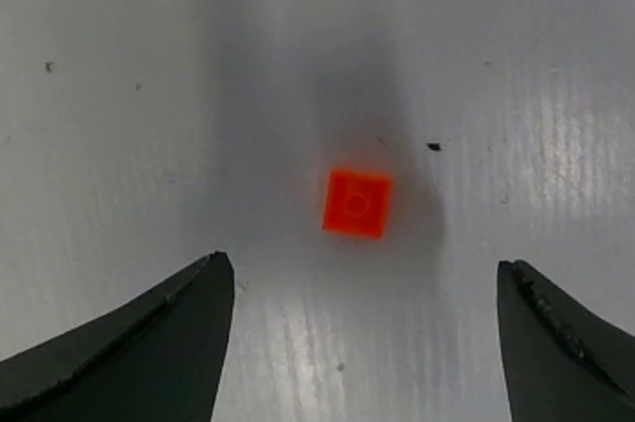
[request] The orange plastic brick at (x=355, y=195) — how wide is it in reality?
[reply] Something like 1.6 cm.
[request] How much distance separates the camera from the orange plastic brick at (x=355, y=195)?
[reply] Its depth is about 18.1 cm.
